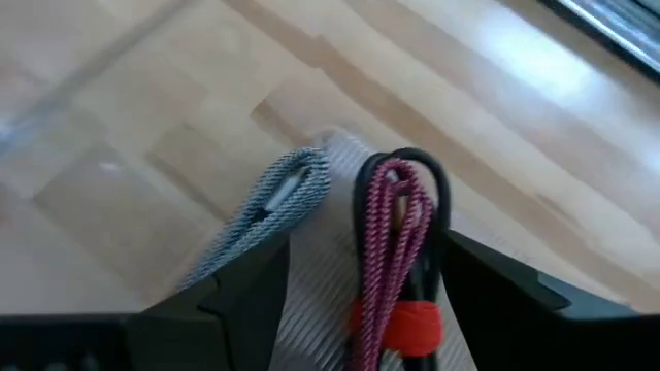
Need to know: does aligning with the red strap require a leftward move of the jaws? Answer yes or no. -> no
